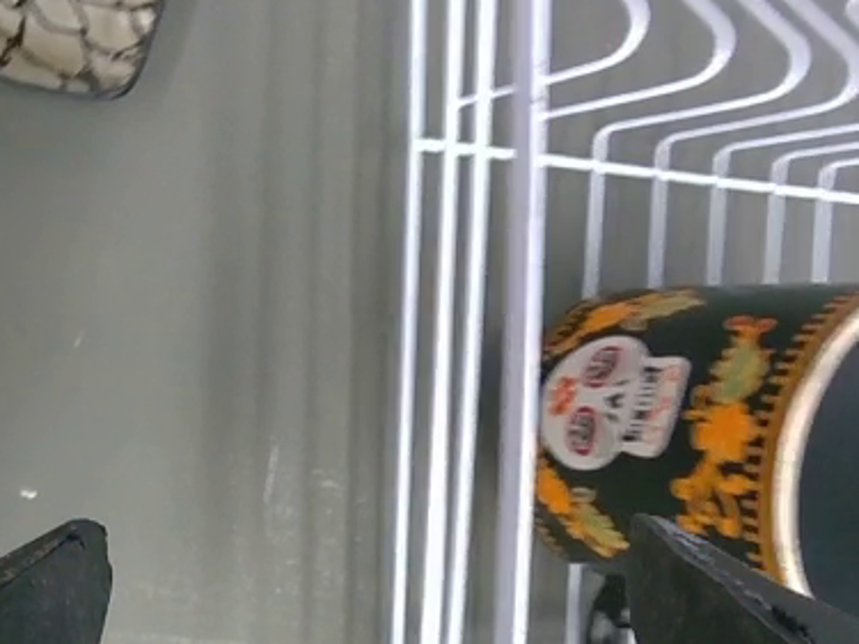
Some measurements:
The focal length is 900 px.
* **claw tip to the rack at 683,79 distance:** 0.289 metres
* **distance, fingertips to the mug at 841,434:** 0.141 metres
